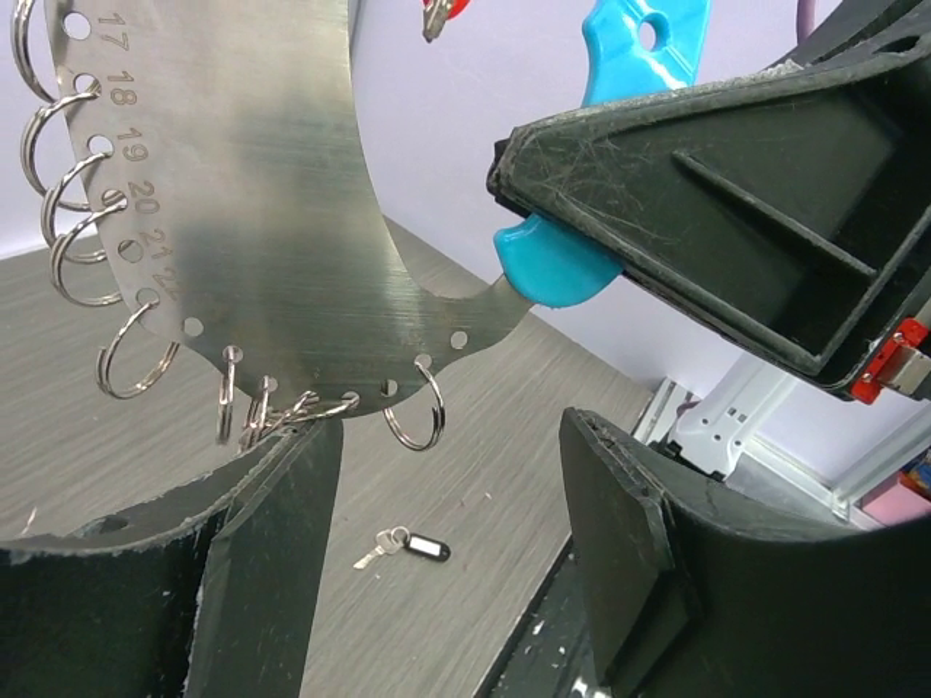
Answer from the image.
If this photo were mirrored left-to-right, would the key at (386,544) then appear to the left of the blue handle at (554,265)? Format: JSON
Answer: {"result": "no"}
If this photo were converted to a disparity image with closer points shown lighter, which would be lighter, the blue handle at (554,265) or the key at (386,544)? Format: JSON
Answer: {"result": "the blue handle"}
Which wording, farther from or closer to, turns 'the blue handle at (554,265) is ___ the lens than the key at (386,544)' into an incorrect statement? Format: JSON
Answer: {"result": "farther from"}
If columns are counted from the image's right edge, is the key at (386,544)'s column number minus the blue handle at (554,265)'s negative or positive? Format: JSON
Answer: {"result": "positive"}
